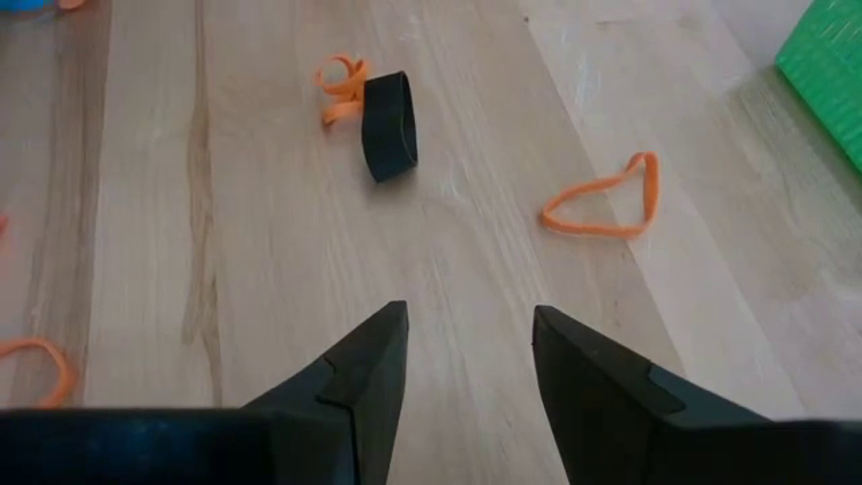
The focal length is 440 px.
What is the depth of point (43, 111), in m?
0.206
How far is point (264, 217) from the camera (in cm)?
19.6
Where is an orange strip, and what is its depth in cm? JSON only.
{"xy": [573, 228], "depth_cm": 21.0}
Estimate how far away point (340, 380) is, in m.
0.065
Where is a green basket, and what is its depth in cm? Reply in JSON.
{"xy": [818, 59], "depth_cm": 25.0}
